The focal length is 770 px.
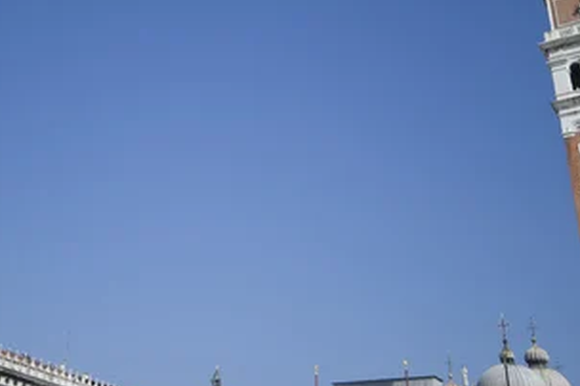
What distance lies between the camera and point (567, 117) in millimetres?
58636

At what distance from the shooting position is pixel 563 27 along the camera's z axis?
61626mm

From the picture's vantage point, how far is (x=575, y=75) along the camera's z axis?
60.0 metres

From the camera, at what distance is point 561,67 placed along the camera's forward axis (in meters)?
60.4

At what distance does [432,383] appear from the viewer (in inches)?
3190
